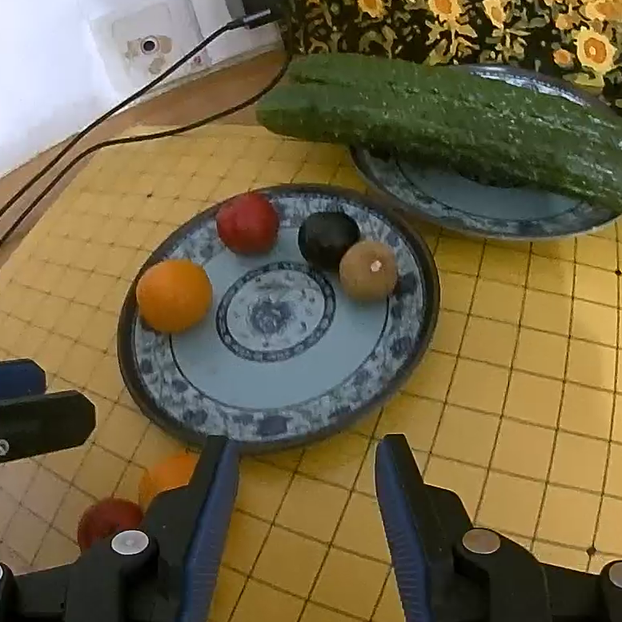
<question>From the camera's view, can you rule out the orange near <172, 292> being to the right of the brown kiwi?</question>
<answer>Yes</answer>
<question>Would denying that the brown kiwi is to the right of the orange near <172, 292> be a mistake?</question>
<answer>Yes</answer>
